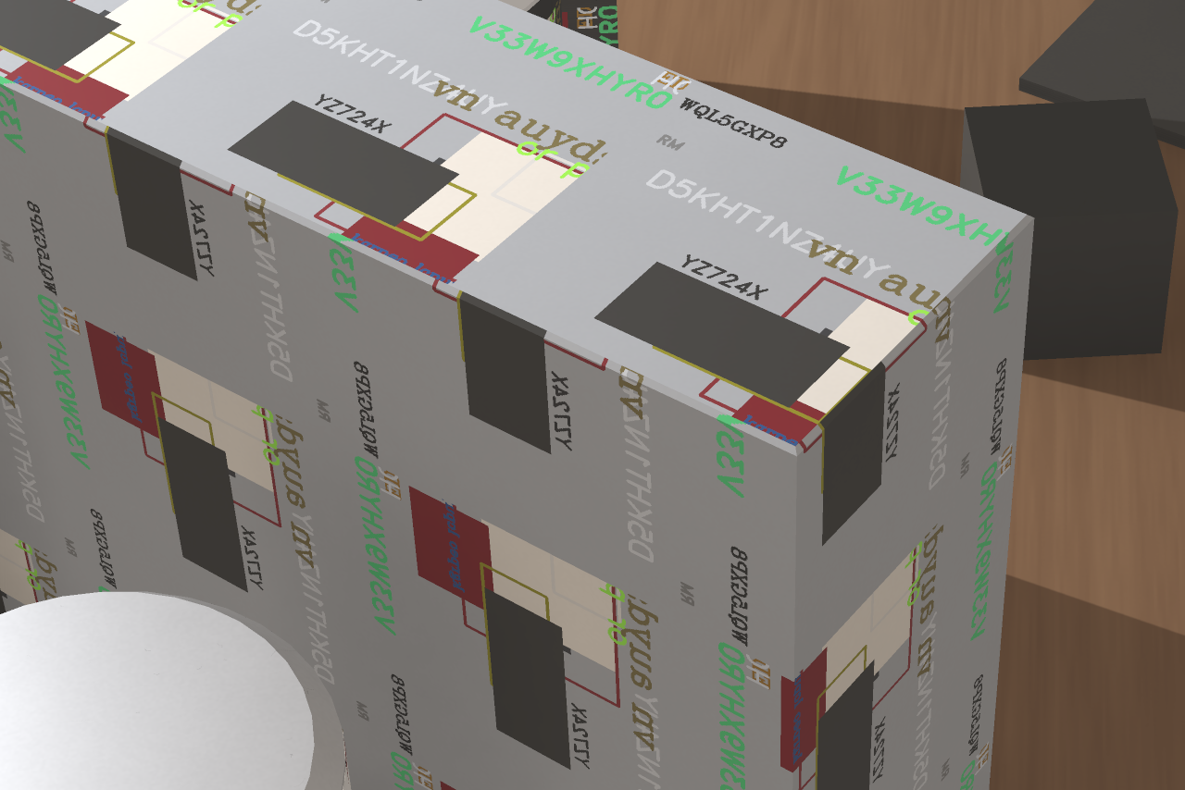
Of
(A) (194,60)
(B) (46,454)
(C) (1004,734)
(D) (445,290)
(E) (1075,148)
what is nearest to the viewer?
(D) (445,290)

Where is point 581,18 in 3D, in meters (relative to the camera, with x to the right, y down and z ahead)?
(-0.002, -0.085, 0.676)

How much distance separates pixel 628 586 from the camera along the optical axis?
44.1 cm

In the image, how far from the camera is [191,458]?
0.499 metres

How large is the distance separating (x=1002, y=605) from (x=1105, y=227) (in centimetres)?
15.6

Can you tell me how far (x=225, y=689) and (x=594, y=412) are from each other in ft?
0.223

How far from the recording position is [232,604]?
20.41 inches

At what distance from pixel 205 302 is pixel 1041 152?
0.762 ft

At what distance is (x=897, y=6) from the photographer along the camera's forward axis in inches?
29.40

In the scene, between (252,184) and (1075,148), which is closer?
(252,184)

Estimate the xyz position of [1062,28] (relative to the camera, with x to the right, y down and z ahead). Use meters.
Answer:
(0.115, -0.090, 0.737)

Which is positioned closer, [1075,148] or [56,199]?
[56,199]

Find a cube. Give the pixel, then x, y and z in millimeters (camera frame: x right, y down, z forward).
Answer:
(1082,219), at (101, -36, 621)

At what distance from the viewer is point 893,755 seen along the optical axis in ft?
1.556

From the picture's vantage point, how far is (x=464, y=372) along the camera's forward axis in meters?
0.436

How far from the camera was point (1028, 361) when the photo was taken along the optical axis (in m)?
0.646

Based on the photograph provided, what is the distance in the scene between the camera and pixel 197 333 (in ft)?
1.559

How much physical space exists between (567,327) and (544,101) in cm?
5.4
